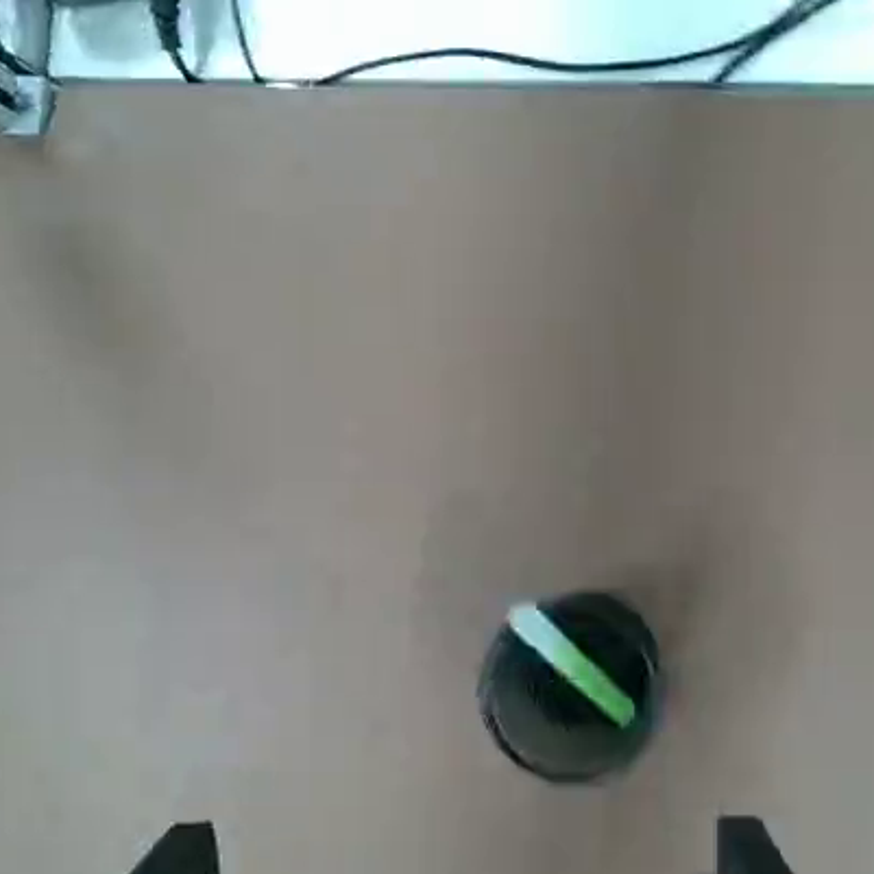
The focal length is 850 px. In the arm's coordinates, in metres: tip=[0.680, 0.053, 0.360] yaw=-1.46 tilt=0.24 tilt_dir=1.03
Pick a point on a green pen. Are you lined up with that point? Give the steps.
Green pen: pixel (574, 663)
Where the gripper would land: (617, 639)
Error right in the picture ≈ -0.018 m
Error up in the picture ≈ -0.008 m
Picture right, in the arm's axes = (cos(yaw), sin(yaw)) = (cos(-1.46), sin(-1.46)) = (0.111, -0.994)
Picture up, in the arm's axes = (-sin(yaw), cos(yaw)) = (0.994, 0.111)
Move = error right × picture right + error up × picture up = -0.018 × (0.111, -0.994) + (-0.008) × (0.994, 0.111) = (-0.010, 0.017) m
Target = tip + move = (0.680, 0.053) + (-0.010, 0.017) = (0.670, 0.070) m
Distance to move = √((-0.010)² + 0.017²) = 0.01972 m
Lined up (within 0.02 m)? 0.01972 < 0.02, so yes
